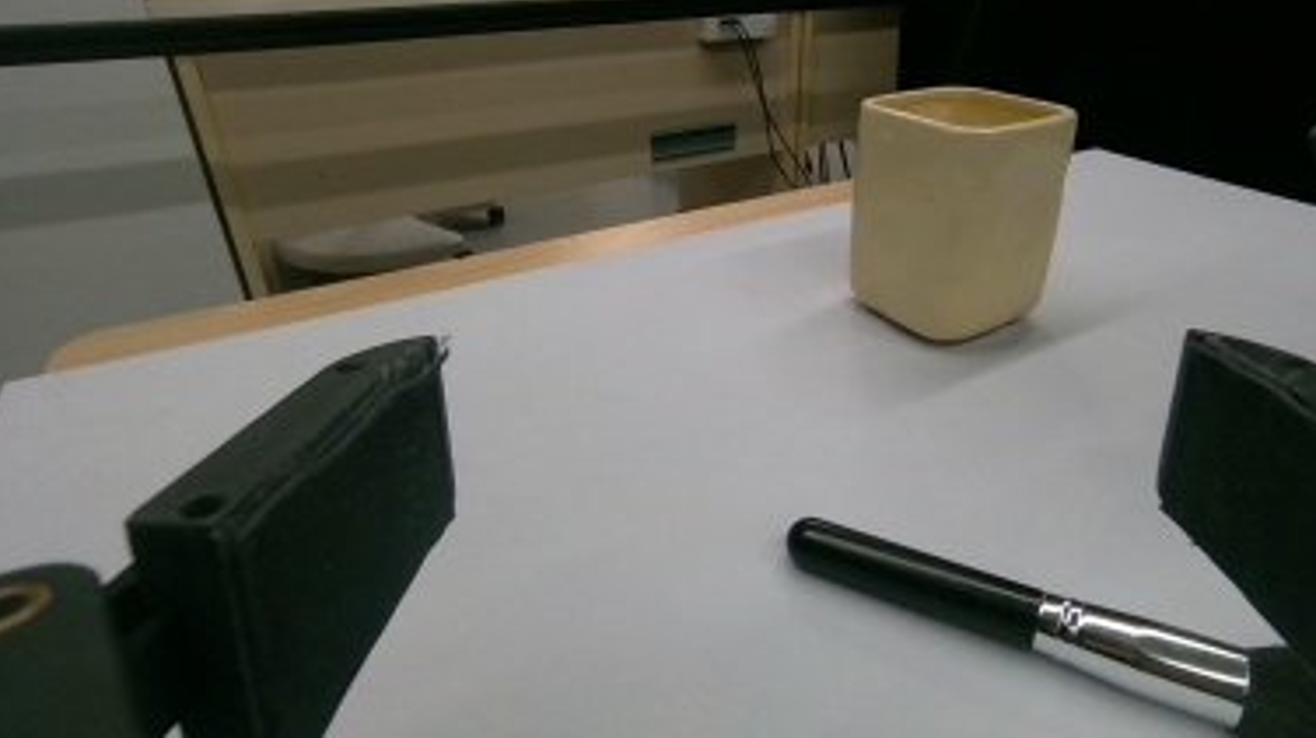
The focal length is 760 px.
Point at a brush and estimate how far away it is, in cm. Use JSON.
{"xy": [1251, 690], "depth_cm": 19.2}
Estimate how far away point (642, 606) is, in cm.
23.8
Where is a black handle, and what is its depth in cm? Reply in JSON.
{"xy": [939, 589], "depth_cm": 22.8}
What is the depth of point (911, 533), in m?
0.266
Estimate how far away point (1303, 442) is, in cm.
7.1
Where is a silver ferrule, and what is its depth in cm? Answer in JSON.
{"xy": [1195, 666], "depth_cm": 19.8}
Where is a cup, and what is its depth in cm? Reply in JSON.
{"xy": [964, 148], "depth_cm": 33.1}
